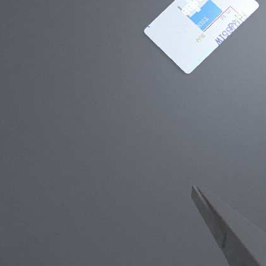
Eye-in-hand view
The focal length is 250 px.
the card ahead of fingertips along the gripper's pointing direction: 15 cm.
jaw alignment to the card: Right by 9 cm / up by 8 cm.
